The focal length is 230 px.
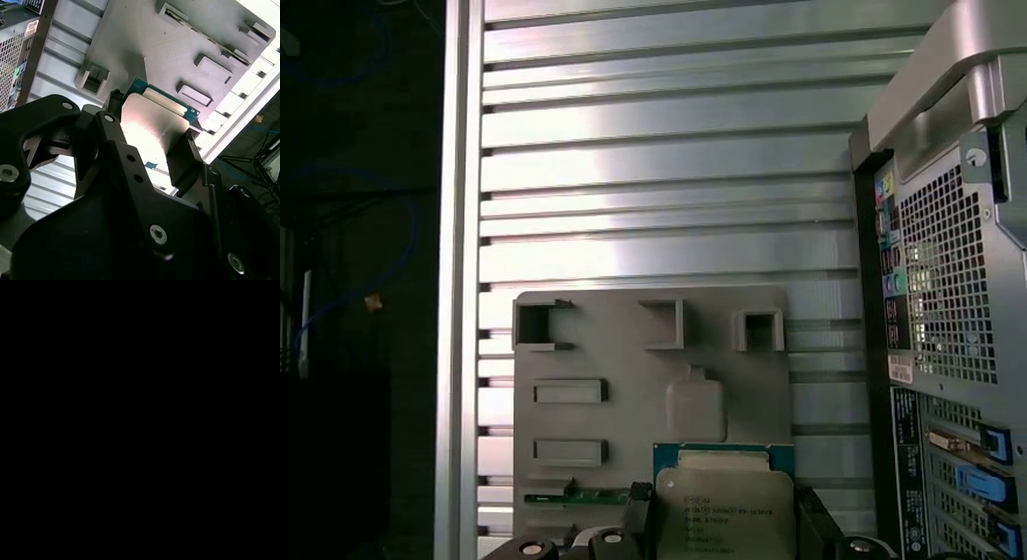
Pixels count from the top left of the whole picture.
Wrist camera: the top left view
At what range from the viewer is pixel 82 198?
73mm

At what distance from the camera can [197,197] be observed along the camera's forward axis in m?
0.106

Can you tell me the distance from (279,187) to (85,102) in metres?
1.203

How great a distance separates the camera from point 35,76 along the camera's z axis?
1.129 feet

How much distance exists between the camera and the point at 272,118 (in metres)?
1.386

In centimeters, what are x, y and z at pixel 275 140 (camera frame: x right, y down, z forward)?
(72.3, 0.5, 126.2)

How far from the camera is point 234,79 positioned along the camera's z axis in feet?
1.158

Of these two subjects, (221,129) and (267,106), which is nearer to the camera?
(221,129)

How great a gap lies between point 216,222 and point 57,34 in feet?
1.057

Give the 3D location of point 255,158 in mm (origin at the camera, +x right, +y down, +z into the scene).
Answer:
(688, 109, 1404)

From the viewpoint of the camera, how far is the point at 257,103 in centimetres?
38.7

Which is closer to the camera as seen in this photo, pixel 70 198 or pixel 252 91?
pixel 252 91

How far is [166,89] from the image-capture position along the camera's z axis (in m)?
0.359

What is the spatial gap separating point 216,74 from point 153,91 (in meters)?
0.222

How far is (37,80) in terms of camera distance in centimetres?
34.7

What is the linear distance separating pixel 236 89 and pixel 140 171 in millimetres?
336
